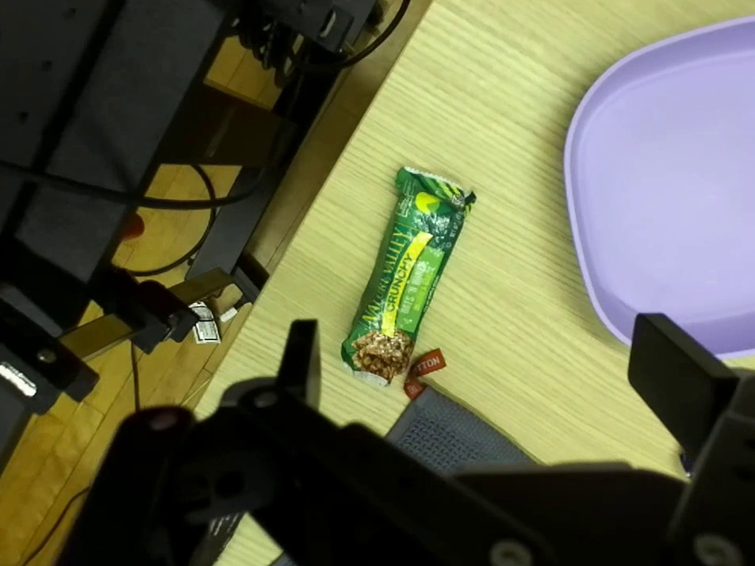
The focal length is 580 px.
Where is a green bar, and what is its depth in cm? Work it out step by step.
Location: (408, 276)
Edges: (360, 377), (440, 176)
Span in pixels = √((440 - 360)² + (377 - 176)²) = 216 px
True span ≈ 13.3 cm
Distance from the camera = focal length × true span / span in pixels = 580 × 13.3 / 216 = 35.7 cm
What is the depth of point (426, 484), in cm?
8.2
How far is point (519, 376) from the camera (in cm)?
37.4
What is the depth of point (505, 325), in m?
0.369
